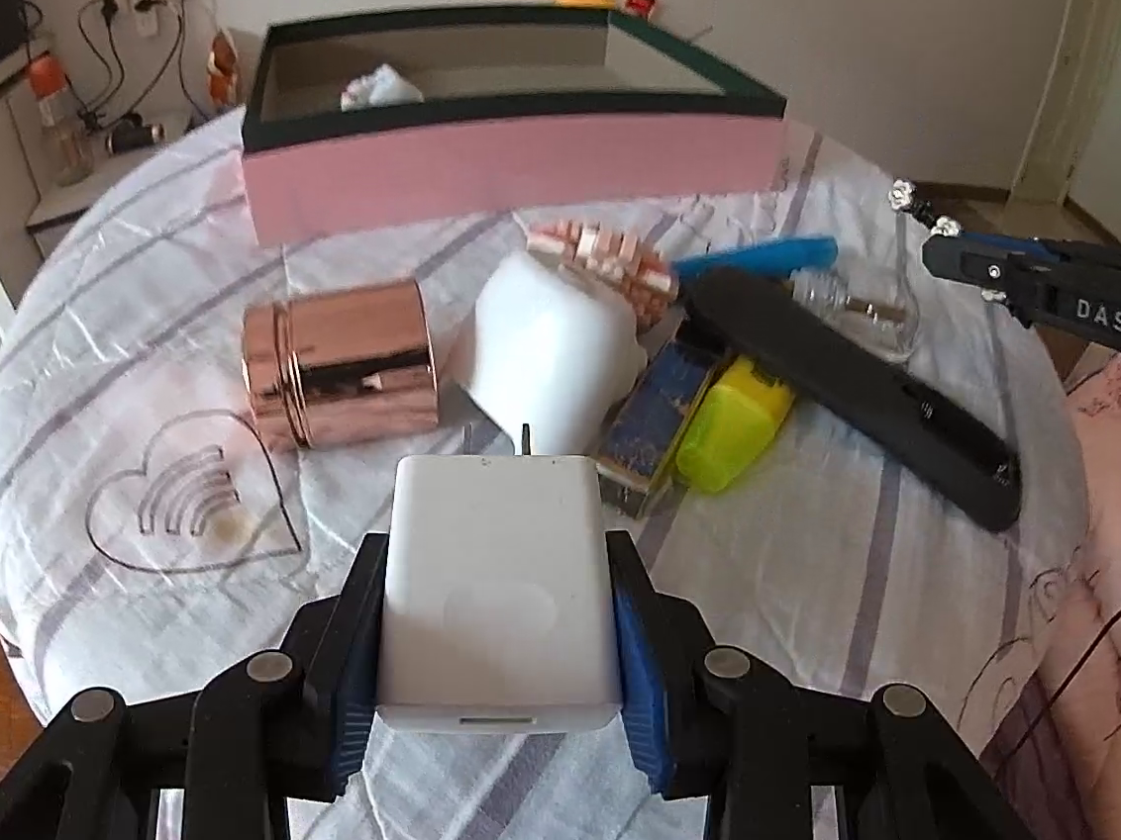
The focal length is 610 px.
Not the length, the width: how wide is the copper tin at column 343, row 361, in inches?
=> approx. 2.1 in
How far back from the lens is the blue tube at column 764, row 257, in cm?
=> approx. 23.3 cm
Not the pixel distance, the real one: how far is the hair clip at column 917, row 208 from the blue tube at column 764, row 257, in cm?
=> approx. 8.2 cm
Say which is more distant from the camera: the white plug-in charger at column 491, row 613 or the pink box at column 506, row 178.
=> the pink box
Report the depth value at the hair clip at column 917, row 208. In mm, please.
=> approx. 214 mm
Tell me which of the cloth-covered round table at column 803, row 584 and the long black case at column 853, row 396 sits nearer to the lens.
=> the cloth-covered round table
